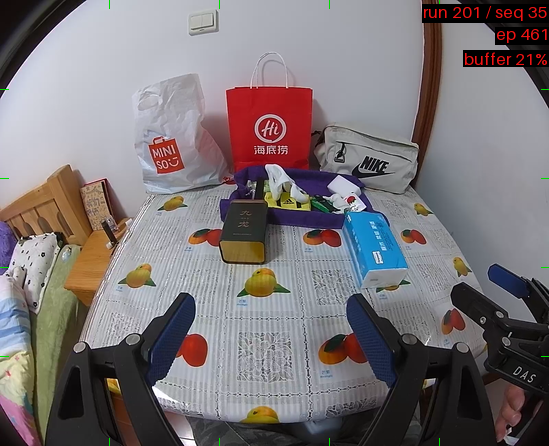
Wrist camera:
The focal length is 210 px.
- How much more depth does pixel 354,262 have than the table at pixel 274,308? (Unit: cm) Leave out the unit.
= 5.8
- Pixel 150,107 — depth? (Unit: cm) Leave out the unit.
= 36.1
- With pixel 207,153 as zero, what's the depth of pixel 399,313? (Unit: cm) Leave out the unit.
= -20.4
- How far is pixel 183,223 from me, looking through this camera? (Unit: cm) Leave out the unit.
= 47.3
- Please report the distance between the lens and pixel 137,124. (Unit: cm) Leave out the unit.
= 39.1
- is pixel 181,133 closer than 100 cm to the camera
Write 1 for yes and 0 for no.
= 1
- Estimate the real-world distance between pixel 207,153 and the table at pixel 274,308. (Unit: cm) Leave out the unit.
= 42.1
